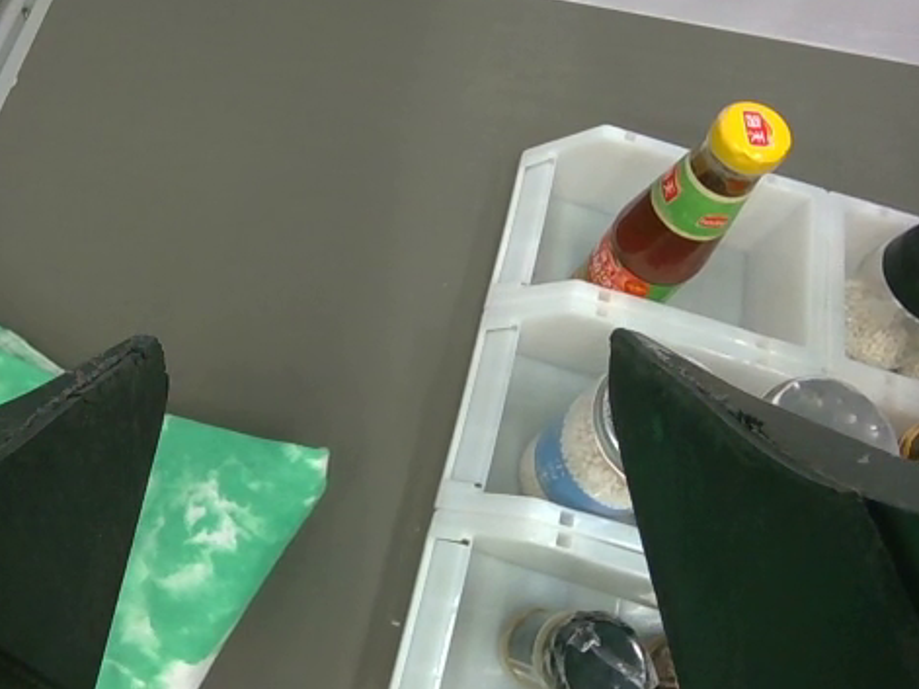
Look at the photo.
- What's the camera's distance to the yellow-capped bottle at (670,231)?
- 0.382m
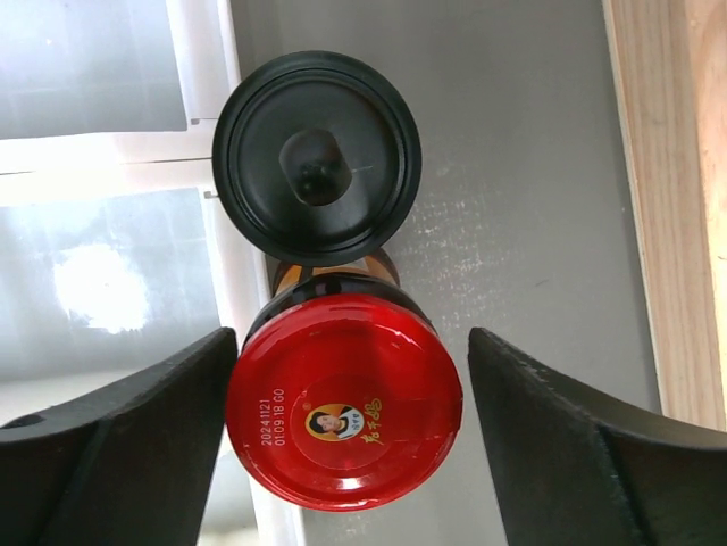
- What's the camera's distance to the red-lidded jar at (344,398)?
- 0.120m
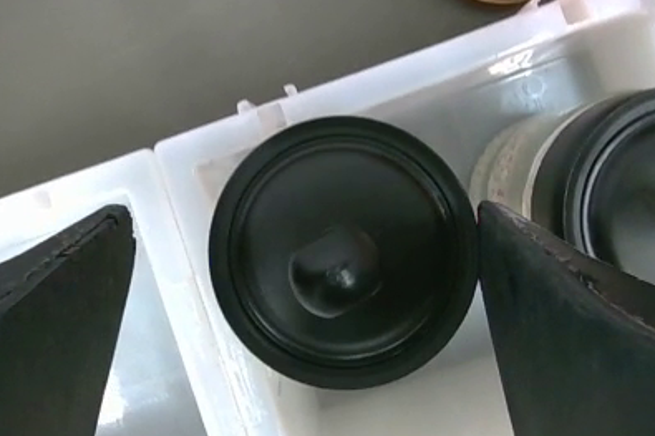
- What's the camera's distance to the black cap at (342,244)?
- 0.138m
